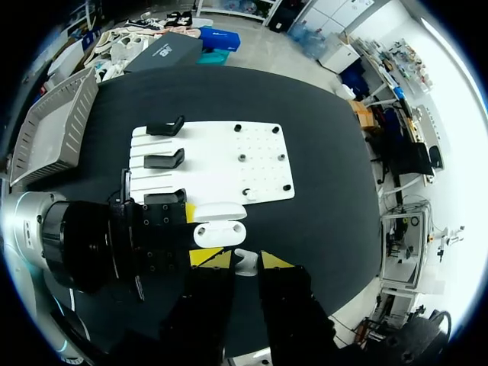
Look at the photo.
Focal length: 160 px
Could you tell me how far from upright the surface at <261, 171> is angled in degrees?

~89°

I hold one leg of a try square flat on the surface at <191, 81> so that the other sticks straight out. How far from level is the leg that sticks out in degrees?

~90°

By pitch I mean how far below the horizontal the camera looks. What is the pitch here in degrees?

~70°

